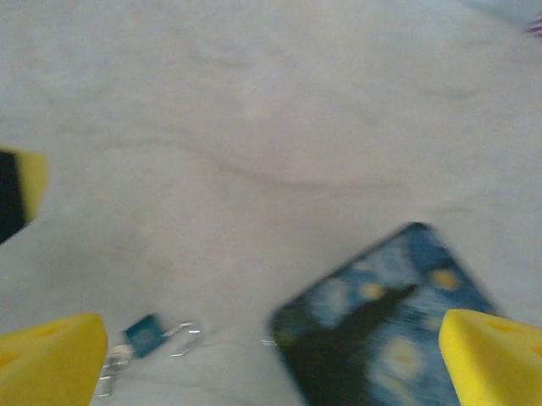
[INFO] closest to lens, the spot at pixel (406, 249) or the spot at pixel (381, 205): spot at pixel (406, 249)
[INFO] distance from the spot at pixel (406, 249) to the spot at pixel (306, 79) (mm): 218
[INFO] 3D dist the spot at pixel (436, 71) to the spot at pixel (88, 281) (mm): 403
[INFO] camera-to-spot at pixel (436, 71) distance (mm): 362
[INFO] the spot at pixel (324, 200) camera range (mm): 304
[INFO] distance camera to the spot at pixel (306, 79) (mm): 351
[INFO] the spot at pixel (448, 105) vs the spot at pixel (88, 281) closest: spot at pixel (88, 281)
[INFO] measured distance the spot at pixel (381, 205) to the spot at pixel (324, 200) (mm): 52
